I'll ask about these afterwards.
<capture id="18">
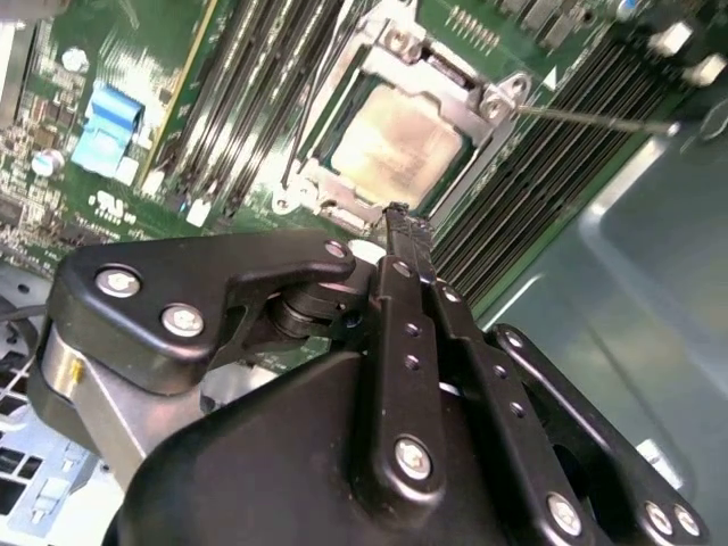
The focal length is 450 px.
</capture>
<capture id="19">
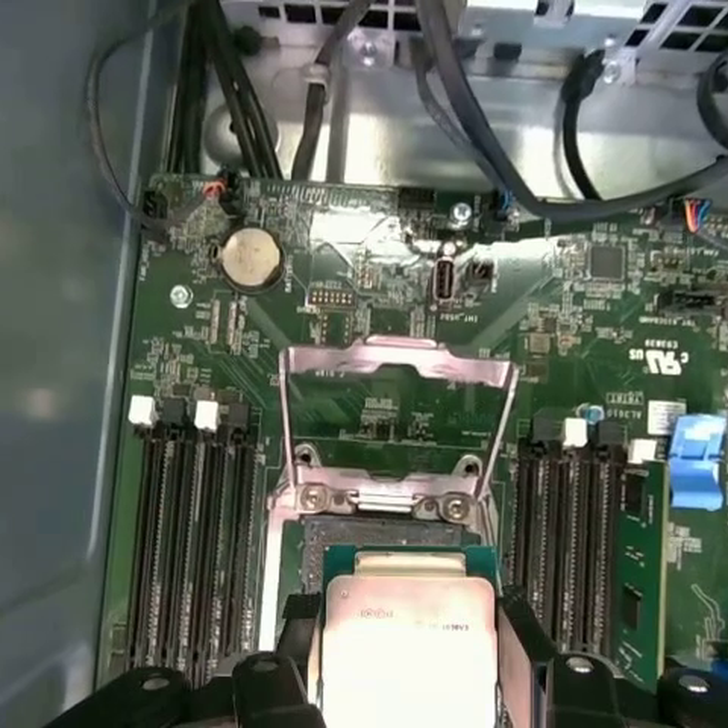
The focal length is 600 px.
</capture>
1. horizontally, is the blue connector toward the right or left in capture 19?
right
